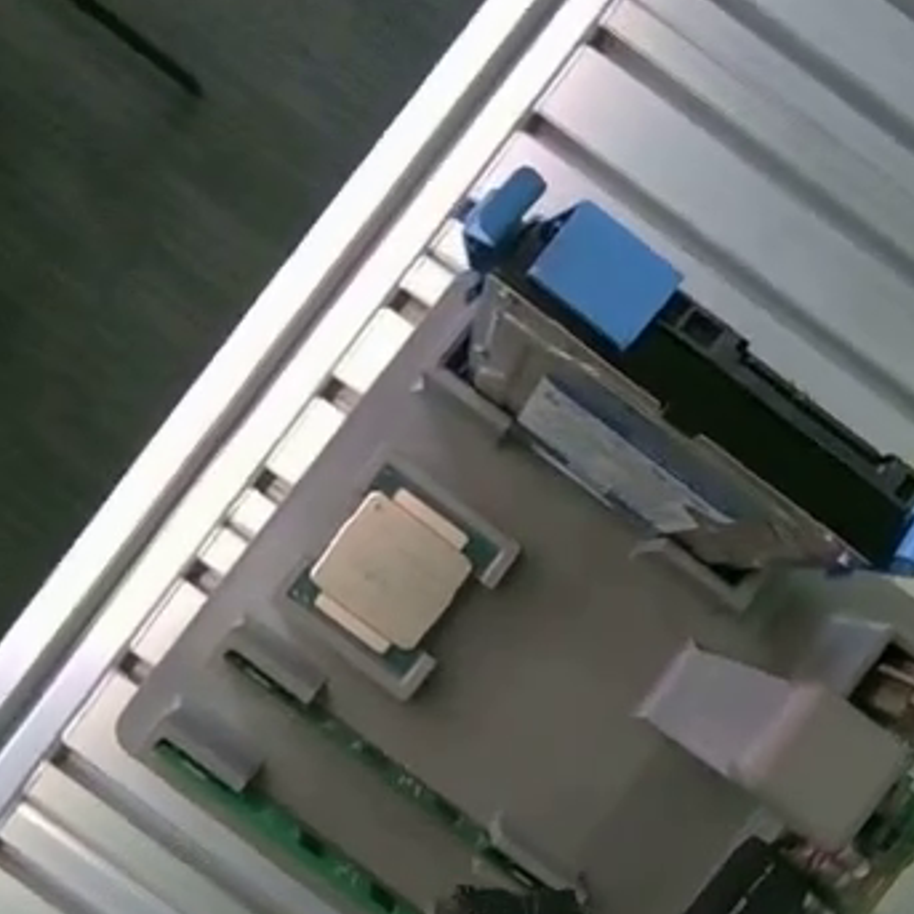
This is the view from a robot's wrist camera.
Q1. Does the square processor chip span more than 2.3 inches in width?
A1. No

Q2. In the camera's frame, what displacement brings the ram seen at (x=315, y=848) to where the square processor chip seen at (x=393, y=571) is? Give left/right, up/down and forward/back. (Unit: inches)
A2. right 1.0, up 3.6 and forward 0.0

